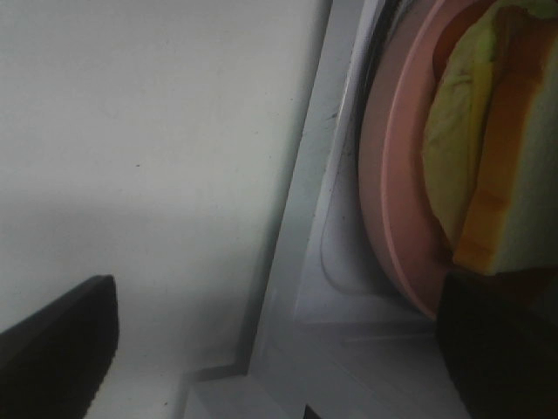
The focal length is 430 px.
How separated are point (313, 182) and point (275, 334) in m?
0.084

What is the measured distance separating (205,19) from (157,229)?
11.2 centimetres

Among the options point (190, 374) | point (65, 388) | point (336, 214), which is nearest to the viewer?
point (65, 388)

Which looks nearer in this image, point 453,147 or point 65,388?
point 65,388

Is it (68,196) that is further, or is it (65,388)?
(68,196)

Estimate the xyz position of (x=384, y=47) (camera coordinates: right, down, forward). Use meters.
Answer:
(0.053, -0.072, 0.219)

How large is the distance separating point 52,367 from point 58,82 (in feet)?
0.488

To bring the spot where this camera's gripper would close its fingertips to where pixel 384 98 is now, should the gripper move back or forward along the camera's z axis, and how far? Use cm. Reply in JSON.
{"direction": "forward", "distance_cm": 7.7}

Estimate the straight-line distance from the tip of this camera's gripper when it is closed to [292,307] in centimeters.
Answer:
11.0

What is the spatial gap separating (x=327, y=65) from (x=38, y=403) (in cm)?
20.0

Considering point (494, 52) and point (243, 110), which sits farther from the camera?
point (243, 110)

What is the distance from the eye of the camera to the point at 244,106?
246mm

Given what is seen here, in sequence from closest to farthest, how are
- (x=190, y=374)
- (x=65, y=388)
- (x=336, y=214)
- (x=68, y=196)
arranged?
(x=65, y=388) → (x=68, y=196) → (x=336, y=214) → (x=190, y=374)

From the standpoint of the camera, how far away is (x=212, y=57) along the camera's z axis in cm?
23.1

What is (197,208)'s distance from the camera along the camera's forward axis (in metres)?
0.241

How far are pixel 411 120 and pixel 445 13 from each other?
0.178ft

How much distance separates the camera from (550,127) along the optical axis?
0.211 m

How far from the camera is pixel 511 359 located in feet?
0.293

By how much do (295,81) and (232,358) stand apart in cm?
17.2

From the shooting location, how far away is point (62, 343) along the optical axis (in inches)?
3.55

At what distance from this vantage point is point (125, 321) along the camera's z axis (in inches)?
9.06

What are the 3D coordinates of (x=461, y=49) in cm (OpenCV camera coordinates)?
(8.9, -7.0, 21.3)

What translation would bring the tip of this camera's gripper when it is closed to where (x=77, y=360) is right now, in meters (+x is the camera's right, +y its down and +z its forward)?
(-0.044, 0.006, -0.024)

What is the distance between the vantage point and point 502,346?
0.092m

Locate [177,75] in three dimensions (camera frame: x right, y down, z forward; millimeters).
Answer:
(-52, -60, 224)

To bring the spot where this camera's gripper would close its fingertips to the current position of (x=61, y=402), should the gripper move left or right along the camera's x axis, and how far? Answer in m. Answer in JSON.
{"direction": "left", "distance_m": 0.045}

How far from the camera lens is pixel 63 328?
0.090m
